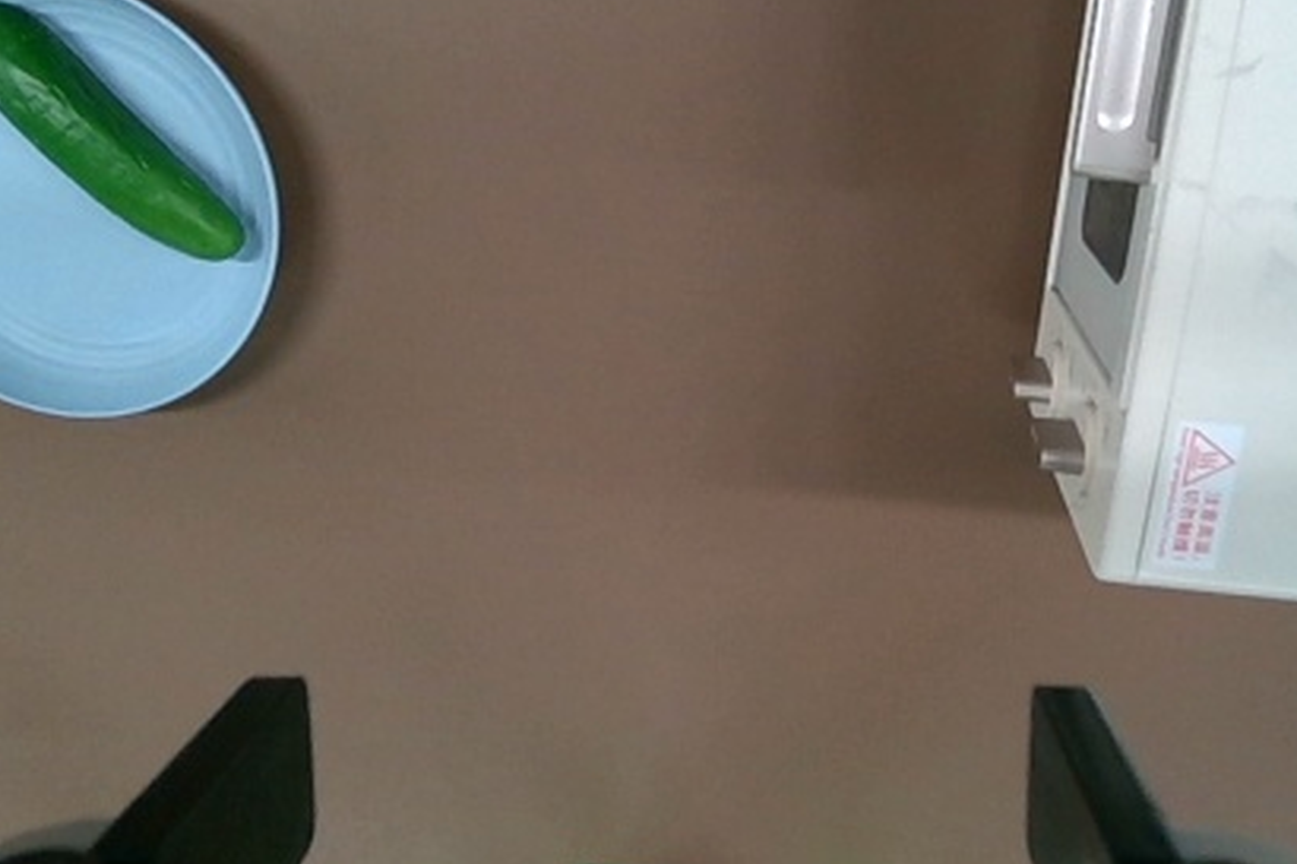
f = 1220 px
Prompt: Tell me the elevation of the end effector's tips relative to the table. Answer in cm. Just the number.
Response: 46

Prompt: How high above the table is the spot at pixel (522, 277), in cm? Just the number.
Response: 0

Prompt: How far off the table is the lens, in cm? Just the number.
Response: 60

